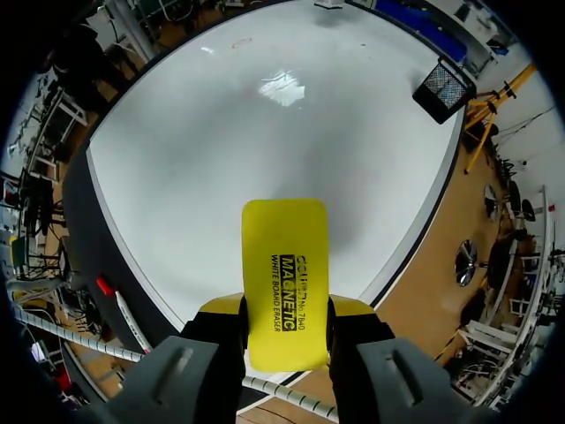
depth from camera for point column 339, row 163
Measure in inches.
7.8 inches
Which is nearer in depth, point column 233, row 283 or point column 370, row 354?
point column 370, row 354
Estimate how far point column 299, row 229 lies from point column 370, row 354 in the physical scene. Measure in inches.
2.7 inches
Quick sanity check: point column 299, row 229 more than 6 inches out from the camera? (yes/no)
no
